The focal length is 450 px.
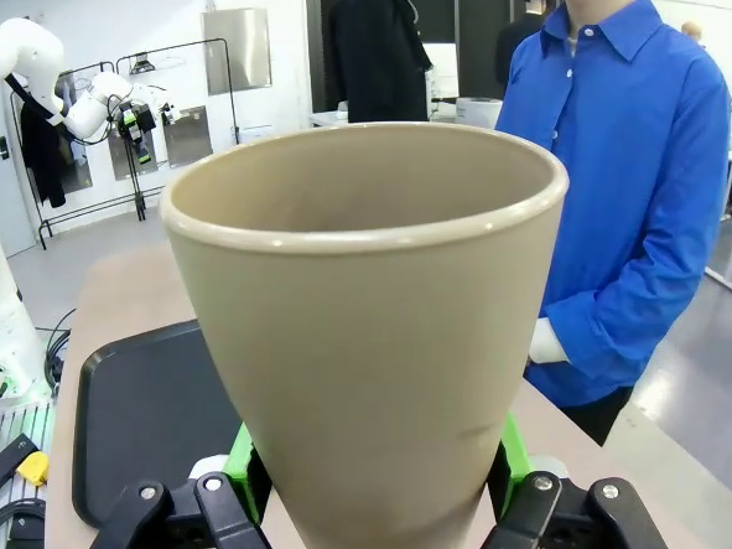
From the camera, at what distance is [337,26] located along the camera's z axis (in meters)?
2.130

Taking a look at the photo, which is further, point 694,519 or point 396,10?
point 396,10

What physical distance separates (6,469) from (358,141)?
0.826 meters

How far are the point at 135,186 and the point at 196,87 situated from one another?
1032 millimetres

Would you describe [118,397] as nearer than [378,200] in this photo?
No

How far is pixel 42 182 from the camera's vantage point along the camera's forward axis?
3102 mm

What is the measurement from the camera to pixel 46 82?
0.721 m

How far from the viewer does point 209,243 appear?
0.193ft

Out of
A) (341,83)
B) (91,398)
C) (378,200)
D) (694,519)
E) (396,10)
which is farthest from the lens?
(341,83)

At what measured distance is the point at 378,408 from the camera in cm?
7.1

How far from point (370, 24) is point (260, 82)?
2.230m

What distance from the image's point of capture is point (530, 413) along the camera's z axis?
0.477 m

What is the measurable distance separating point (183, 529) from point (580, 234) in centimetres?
62.7

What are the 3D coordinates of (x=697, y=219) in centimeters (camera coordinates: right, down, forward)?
(42.3, -7.5, 46.2)

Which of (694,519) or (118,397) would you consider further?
(694,519)

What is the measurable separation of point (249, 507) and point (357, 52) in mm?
2280

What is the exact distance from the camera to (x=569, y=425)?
1.487 feet

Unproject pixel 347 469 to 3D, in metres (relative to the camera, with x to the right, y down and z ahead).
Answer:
(-0.004, 0.038, 0.082)

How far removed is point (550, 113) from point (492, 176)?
1.965 ft

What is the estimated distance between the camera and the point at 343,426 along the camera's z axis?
7.4cm

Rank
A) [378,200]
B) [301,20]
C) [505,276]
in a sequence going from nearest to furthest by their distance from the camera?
[505,276] < [378,200] < [301,20]

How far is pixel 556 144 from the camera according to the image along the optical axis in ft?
1.988

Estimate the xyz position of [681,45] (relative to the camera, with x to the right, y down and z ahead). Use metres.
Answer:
(0.410, -0.307, 0.430)
